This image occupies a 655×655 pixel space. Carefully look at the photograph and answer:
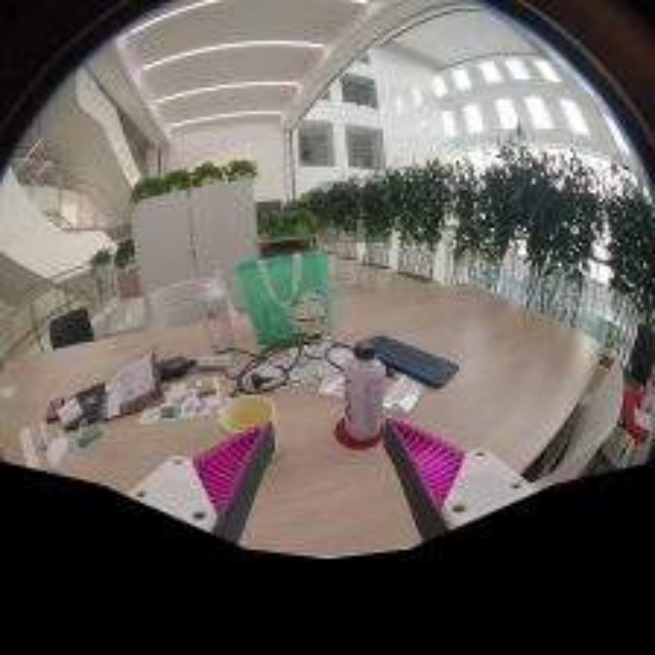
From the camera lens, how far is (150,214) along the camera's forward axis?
2.180 m

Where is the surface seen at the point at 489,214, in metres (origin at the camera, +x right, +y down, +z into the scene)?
(1.548, -1.071, 1.922)

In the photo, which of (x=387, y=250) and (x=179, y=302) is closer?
(x=179, y=302)

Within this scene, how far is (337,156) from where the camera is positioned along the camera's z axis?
5.714m

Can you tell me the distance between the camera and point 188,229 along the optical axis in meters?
2.464

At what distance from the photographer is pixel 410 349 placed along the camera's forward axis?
0.679 meters

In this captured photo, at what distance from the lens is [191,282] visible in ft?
3.397

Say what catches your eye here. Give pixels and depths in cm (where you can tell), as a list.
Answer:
- clear bottle [364, 396]
- wooden table [498, 375]: 53.9 cm
- red coaster [358, 443]: 40.3 cm
- green bag [285, 290]: 72.2 cm
- yellow cup [244, 413]: 40.3 cm

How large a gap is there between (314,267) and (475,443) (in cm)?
59.7

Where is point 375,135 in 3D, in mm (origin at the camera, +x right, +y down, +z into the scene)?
(1177, -4801, 5032)

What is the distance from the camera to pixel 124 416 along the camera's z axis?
42.5 cm

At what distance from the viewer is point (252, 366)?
64.1cm

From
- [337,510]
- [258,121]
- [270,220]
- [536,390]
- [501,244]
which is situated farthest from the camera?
[258,121]

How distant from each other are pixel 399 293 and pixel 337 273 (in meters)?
3.220

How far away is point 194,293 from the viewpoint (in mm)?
1053

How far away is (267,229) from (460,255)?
226.3cm

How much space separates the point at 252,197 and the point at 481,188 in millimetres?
2508
